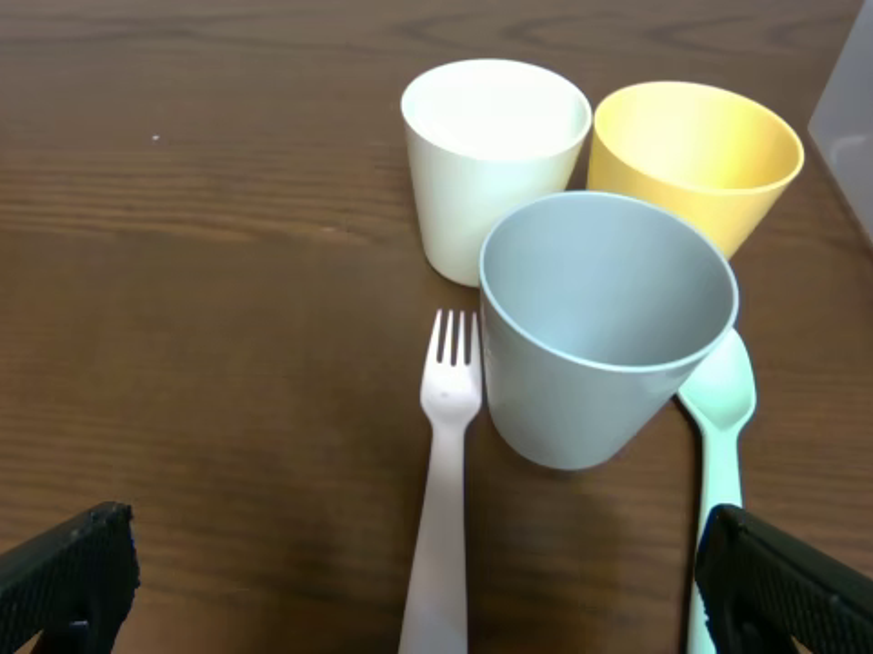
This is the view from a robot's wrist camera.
Could you estimate how far the fork is from the fingertips of the gripper? -> The fork lies roughly 119 millimeters from the fingertips.
Is the yellow cup at (x=697, y=151) or the grey cup at (x=608, y=282) nearer my end effector? -> Of the yellow cup at (x=697, y=151) and the grey cup at (x=608, y=282), the one with less distance to the fingertips is the grey cup.
